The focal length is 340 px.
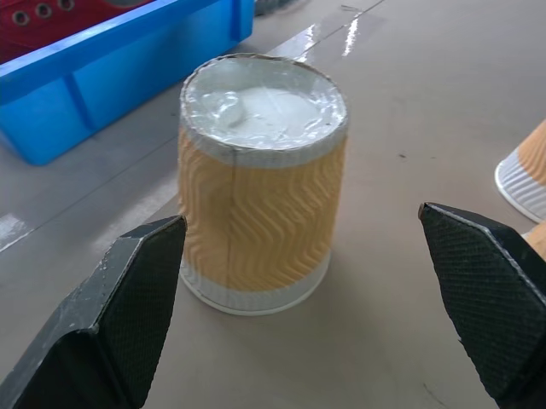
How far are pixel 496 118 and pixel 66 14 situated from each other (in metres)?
0.315

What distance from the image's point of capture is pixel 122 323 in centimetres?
6.4

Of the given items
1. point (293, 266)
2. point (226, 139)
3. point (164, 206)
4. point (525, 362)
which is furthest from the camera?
point (164, 206)

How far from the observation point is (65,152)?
0.211m

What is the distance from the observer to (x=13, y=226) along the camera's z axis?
0.559 ft

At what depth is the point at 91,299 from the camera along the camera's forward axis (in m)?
0.062

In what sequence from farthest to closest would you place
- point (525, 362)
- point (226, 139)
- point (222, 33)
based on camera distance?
point (222, 33), point (226, 139), point (525, 362)

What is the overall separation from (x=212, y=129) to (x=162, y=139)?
0.135 metres

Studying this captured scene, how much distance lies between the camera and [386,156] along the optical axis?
8.74 inches

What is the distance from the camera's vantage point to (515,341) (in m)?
0.063

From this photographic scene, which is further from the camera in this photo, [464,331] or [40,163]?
[40,163]

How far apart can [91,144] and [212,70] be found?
0.139 meters

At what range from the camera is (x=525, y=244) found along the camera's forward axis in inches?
2.74

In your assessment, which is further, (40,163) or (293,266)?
(40,163)

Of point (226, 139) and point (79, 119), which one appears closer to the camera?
point (226, 139)

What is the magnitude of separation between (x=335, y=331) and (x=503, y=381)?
0.082 metres

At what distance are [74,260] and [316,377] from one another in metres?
0.123

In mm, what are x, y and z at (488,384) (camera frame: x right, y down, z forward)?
(45, 37, 69)

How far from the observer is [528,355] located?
0.197 ft

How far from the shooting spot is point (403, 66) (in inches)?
12.19

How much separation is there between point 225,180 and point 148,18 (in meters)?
0.158

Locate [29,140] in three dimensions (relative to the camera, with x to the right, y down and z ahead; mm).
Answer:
(-138, -37, 186)

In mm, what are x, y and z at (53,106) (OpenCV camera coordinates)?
(-123, -56, 184)
